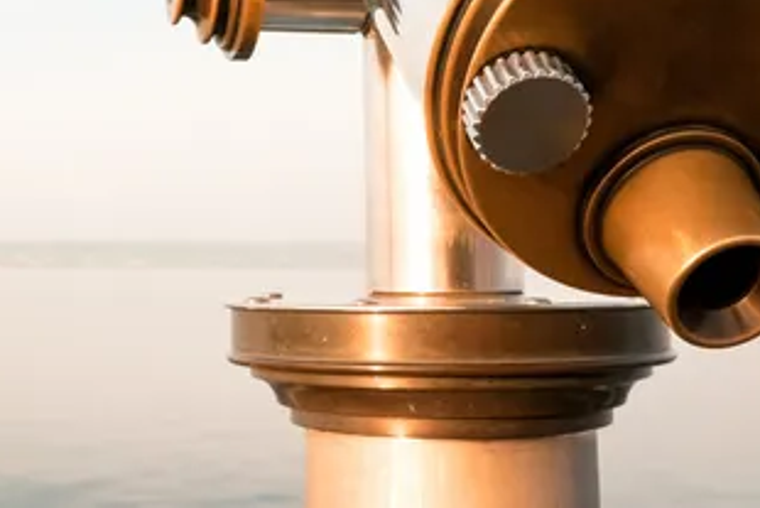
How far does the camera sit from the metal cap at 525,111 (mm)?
Roughly 1075 mm from the viewpoint.

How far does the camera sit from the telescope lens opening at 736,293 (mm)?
Roughly 1081 mm from the viewpoint.

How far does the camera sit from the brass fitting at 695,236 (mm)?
Roughly 1057 mm from the viewpoint.

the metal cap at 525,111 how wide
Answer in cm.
Close to 5.1 cm.

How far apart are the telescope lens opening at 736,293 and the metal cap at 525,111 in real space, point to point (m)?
My estimate is 0.111 m.

